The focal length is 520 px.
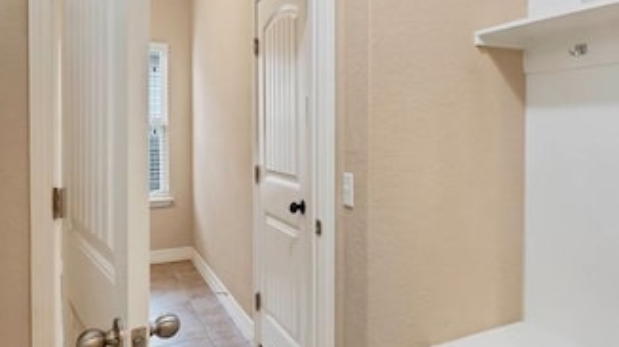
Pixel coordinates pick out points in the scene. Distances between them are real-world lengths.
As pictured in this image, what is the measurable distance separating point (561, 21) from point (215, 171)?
10.5 feet

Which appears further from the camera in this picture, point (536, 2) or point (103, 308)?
point (536, 2)

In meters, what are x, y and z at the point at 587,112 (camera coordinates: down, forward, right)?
(-0.21, 1.69, 1.00)

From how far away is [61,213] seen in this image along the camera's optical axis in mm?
1574

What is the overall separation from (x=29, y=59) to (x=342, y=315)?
50.6 inches

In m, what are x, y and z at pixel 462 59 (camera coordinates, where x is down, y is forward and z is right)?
(-0.43, 1.86, 0.58)

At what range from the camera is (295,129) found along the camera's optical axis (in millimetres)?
2568

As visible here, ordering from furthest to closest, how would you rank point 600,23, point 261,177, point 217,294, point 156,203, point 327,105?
point 156,203, point 217,294, point 261,177, point 327,105, point 600,23

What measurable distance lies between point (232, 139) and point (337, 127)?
199 cm

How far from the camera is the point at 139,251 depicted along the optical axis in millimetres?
922

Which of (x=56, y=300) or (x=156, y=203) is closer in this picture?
(x=56, y=300)

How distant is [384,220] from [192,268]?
3563 millimetres

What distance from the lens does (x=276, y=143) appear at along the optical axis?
9.35ft

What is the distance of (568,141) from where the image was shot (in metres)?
1.79

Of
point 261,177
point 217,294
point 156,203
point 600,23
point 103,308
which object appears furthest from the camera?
point 156,203

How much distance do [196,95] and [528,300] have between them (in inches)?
147

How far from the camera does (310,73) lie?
1.94m

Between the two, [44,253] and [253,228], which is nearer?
[44,253]

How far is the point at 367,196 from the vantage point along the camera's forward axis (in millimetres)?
1807

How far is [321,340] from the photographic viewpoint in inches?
77.4

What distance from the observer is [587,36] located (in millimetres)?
1631

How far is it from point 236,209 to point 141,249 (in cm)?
282

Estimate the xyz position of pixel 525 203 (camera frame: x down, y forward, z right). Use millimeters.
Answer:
(128, 2019, 888)
